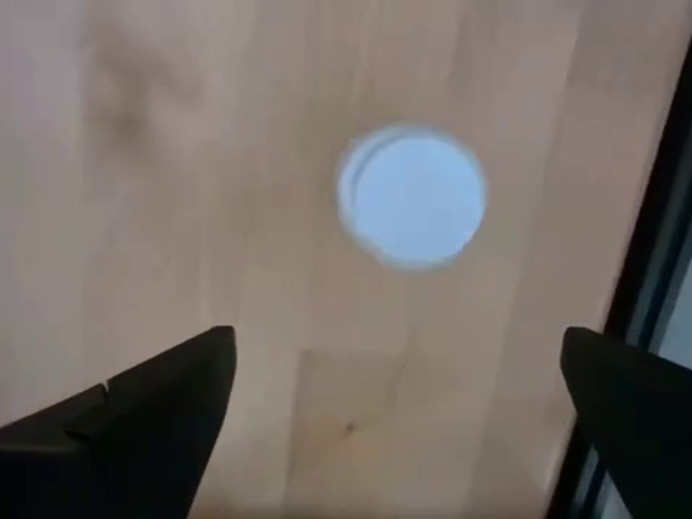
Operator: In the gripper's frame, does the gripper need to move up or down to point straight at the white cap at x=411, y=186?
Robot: up
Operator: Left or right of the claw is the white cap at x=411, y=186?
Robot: right
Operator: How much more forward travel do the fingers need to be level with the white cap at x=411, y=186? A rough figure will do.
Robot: roughly 0.04 metres
